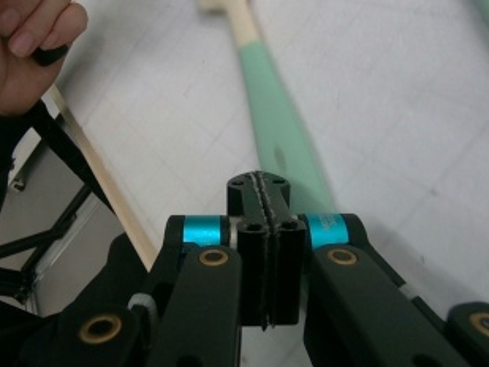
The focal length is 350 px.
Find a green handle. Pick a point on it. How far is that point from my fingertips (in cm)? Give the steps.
Where the fingertips would meet: pixel (247, 209), depth ≈ 11.2 cm
Green handle: pixel (285, 152), depth ≈ 12.1 cm
Forward = object depth - fingertip depth = 12.1 - 11.2 = 0.9 cm
Right of the fingertips ≈ 1.4 cm
Down from the fingertips ≈ -1.9 cm
Total distance = sqrt(forward^2 + right^2 + down^2) = sqrt(0.9^2 + 1.4^2 + (-1.9)^2) = 2.5 cm
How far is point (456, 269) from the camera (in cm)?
7.9
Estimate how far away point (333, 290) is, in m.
0.059
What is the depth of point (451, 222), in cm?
8.3
